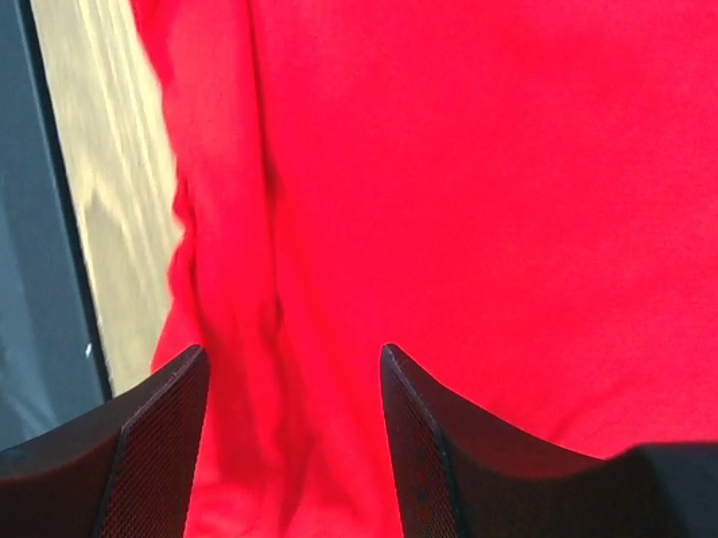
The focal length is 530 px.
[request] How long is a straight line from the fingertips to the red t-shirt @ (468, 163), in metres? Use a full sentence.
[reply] The distance separating the red t-shirt from the fingertips is 0.101 m.
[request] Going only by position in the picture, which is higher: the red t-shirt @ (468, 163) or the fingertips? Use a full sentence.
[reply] The red t-shirt @ (468, 163) is higher in the picture.
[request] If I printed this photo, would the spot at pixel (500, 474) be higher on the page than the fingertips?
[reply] No.
